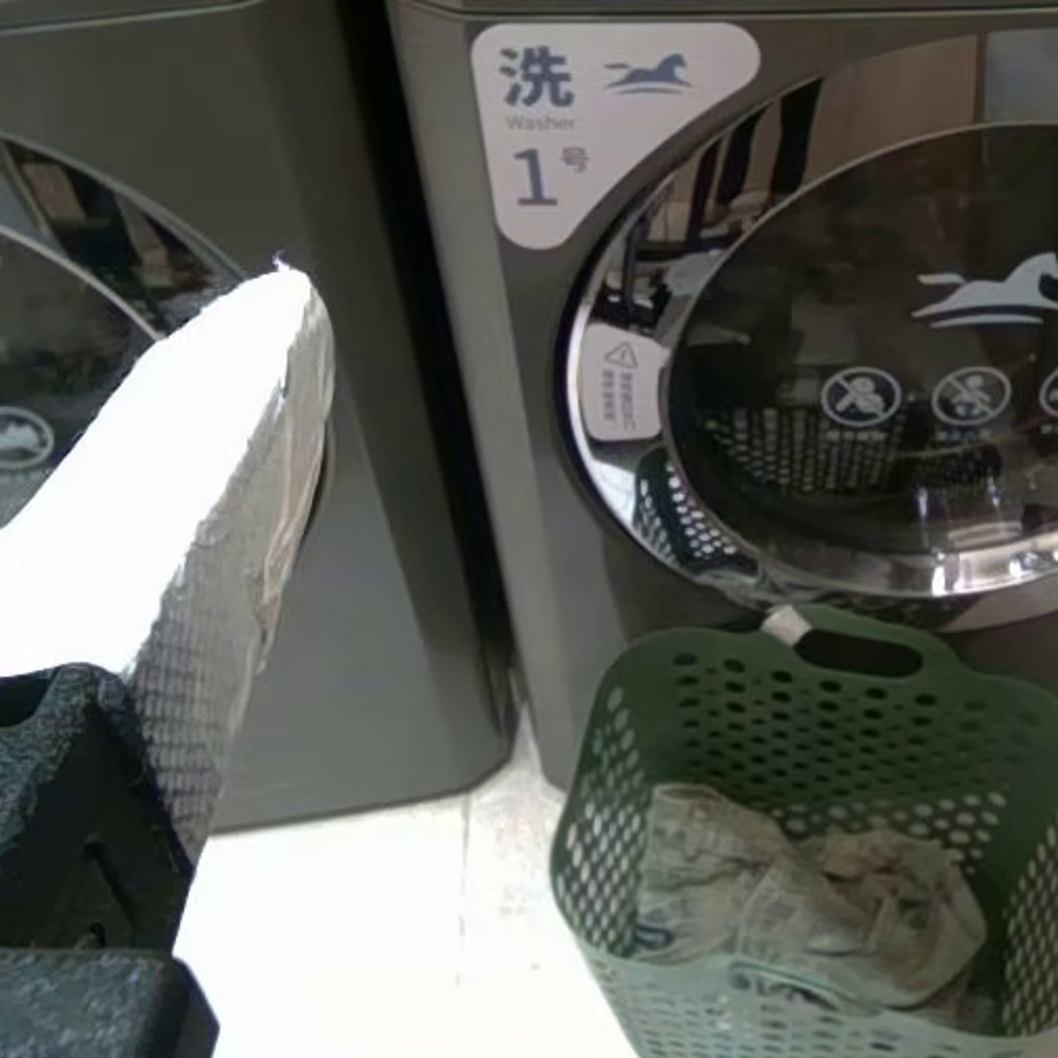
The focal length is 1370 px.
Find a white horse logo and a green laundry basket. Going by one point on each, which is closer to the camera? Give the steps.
White horse logo: pixel (1008, 300), depth ≈ 87.4 cm
Green laundry basket: pixel (935, 751), depth ≈ 114.1 cm
Depths: 87.4 < 114.1
Answer: white horse logo
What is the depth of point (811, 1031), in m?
0.984
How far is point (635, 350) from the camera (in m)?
0.866
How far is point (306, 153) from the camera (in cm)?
78.2
